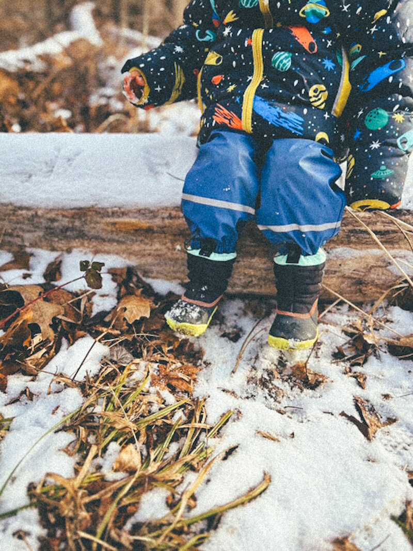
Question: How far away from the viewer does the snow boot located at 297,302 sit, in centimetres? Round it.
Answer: Approx. 83 centimeters.

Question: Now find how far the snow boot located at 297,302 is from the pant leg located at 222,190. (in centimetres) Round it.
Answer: Approx. 25 centimeters.

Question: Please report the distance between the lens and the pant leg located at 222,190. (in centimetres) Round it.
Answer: Approx. 77 centimeters.

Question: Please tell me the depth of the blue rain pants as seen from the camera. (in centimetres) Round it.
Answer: Approx. 78 centimeters.

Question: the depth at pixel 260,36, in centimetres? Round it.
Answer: Approx. 80 centimeters.

